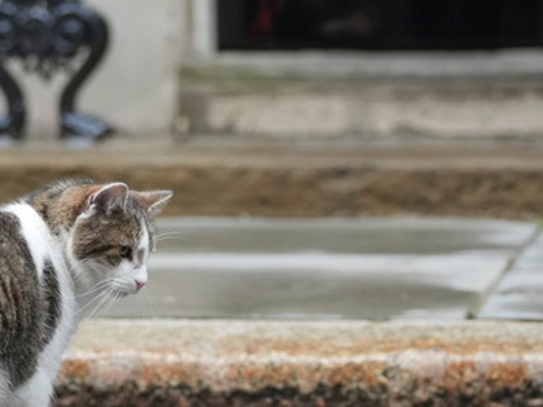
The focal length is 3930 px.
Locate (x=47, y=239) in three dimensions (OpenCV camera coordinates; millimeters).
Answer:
(-445, 72, 7805)

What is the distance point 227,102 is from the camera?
1621cm

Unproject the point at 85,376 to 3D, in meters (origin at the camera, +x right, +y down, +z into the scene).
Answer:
(-0.42, 0.39, 8.95)

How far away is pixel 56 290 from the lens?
7690mm

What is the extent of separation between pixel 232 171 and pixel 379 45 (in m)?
2.41

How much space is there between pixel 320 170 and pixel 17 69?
7.56ft

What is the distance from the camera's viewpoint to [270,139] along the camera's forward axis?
16.1 meters

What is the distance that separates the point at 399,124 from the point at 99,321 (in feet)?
20.5

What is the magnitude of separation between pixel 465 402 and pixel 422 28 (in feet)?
25.6

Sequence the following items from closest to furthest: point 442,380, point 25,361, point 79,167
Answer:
point 25,361 < point 442,380 < point 79,167

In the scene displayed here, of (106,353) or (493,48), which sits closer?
(106,353)

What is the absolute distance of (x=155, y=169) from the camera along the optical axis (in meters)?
14.4

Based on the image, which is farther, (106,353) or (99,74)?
(99,74)

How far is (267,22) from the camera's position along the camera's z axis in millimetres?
16673

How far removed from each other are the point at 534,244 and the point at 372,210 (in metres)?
1.44

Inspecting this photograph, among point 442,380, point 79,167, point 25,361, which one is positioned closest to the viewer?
point 25,361

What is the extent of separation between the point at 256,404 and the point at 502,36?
7747 mm

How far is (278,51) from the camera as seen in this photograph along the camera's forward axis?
16704mm

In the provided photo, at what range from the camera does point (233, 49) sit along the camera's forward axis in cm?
1676

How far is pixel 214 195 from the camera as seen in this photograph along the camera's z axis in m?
14.4

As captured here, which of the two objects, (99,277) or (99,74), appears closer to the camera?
(99,277)

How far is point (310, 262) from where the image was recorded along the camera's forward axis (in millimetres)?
12238

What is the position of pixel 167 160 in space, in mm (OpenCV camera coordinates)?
(-382, -157, 14445)
